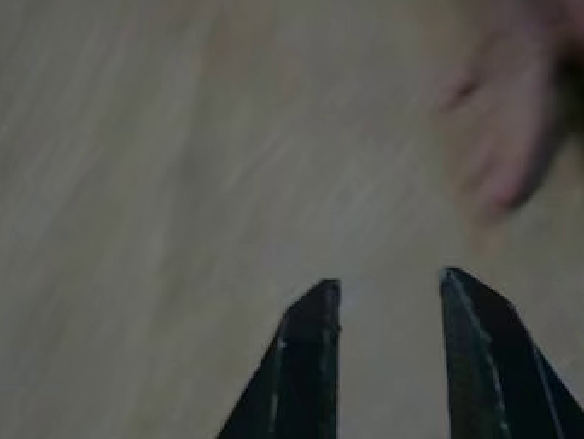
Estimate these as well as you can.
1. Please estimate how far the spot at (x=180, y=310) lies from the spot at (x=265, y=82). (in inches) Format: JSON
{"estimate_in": 5.0}
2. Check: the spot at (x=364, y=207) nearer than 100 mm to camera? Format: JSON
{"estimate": false}
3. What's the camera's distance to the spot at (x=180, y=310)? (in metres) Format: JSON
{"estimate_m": 0.228}
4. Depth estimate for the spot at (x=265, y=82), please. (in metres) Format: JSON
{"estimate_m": 0.313}
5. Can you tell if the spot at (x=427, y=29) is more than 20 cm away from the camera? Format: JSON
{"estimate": true}
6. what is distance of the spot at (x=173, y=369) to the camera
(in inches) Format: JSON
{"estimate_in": 8.4}
